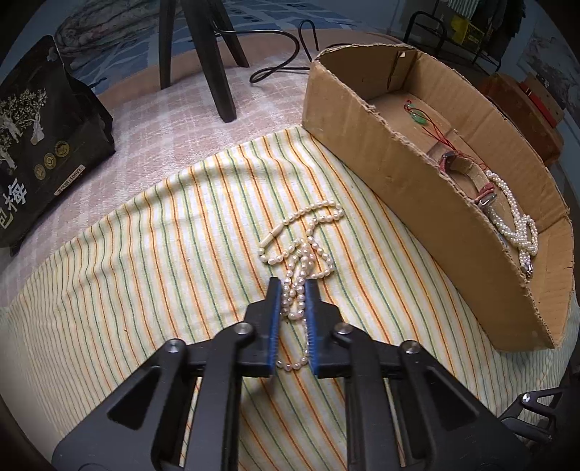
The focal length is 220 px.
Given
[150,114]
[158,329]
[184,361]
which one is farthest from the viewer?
[150,114]

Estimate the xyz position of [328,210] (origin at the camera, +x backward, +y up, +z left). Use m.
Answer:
(-0.138, 0.011, -0.024)

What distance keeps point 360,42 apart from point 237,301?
0.44 metres

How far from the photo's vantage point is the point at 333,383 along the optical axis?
99 millimetres

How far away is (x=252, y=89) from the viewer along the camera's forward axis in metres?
0.20

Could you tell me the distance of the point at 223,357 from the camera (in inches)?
2.39

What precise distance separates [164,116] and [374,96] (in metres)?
0.21

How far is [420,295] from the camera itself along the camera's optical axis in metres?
0.12

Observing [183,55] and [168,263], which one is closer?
[168,263]

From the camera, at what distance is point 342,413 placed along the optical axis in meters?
0.09

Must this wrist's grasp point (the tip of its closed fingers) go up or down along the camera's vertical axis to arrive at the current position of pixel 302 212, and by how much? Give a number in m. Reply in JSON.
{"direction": "up", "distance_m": 0.045}

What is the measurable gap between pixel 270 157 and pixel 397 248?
0.346ft

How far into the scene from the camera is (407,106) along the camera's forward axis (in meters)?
0.18

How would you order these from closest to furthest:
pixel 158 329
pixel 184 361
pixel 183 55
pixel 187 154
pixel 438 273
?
pixel 184 361 → pixel 158 329 → pixel 438 273 → pixel 187 154 → pixel 183 55

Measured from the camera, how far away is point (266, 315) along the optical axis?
9.0 centimetres

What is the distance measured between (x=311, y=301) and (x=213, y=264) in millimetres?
60

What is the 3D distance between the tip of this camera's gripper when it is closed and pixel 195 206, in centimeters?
7.8

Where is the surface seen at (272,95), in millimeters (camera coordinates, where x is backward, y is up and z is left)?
(-190, 130, 18)

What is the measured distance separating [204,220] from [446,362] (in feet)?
0.60

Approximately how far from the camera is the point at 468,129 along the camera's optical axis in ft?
0.55

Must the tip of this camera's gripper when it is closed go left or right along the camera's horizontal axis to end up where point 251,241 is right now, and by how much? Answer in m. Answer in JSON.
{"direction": "left", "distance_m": 0.023}

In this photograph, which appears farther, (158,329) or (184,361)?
(158,329)

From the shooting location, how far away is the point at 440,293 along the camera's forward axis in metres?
0.12

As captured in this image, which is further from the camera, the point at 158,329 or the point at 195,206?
the point at 195,206

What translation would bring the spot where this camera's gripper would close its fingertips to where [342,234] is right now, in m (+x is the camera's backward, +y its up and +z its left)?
(-0.002, 0.031, -0.031)

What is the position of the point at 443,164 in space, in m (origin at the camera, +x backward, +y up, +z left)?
(-0.138, 0.050, -0.117)

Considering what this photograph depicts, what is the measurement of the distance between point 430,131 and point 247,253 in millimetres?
199
